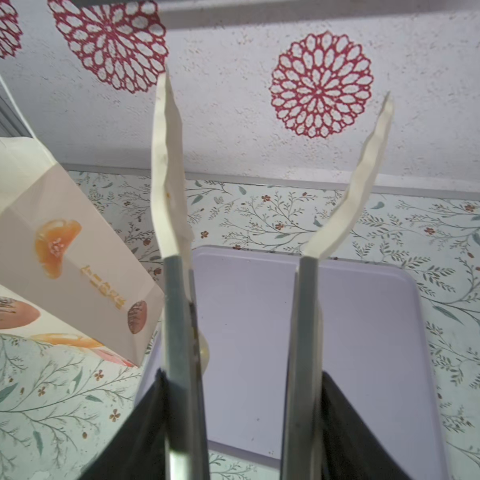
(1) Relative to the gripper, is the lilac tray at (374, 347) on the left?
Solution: nope
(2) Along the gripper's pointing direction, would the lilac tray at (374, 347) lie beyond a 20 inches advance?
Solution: nope
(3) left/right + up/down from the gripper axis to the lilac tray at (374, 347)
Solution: right 7.2 inches, down 8.3 inches
